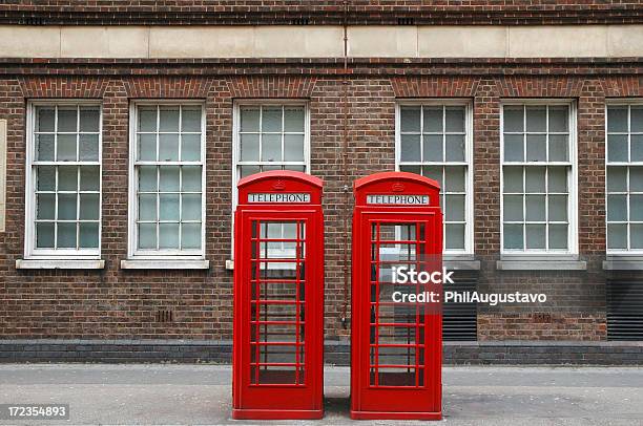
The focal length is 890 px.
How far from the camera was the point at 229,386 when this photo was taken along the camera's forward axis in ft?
36.9

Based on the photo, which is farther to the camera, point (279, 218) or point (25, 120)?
point (25, 120)

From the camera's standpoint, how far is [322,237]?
361 inches

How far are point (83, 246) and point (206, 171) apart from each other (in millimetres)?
2275

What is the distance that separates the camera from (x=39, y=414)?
370 inches

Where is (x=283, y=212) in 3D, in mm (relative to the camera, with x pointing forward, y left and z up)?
(9117, 393, 5)

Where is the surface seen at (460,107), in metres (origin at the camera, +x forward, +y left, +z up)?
(13.89, -2.17, 1.65)

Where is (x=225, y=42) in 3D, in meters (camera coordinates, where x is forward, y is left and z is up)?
(13.66, 1.47, 2.62)

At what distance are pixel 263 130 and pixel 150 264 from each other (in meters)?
2.70

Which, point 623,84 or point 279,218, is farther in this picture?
point 623,84

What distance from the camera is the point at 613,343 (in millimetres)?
13445

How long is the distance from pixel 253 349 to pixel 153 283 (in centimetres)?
482

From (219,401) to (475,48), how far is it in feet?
22.2

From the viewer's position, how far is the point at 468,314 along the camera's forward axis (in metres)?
13.6

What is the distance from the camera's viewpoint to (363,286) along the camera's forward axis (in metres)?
9.11

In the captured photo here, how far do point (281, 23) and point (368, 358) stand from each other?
20.9 feet

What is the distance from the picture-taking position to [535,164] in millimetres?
13789

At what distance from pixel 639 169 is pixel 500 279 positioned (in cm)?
281

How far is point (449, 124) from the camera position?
13891mm

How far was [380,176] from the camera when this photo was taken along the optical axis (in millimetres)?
9148
